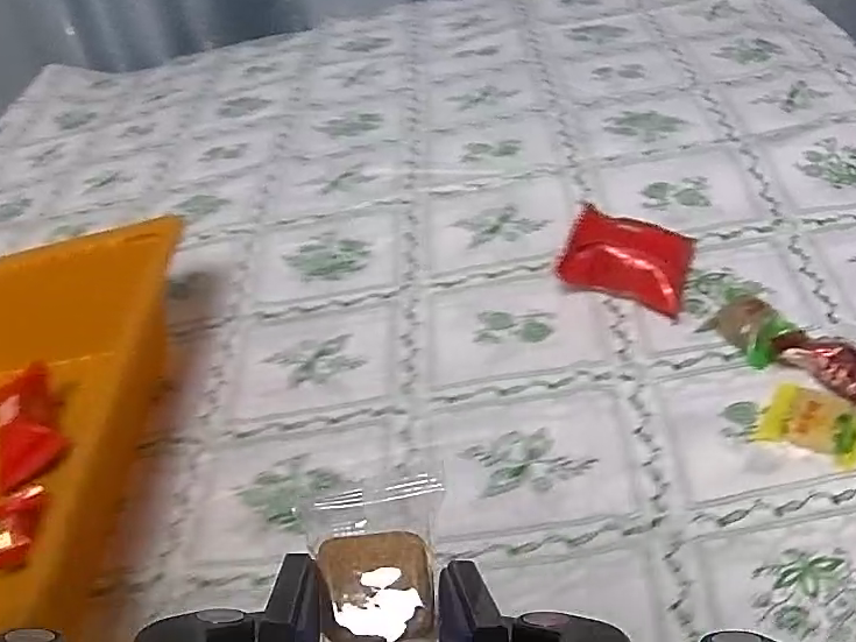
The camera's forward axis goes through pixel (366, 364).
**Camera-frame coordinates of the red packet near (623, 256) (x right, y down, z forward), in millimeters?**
(116, -55, 401)

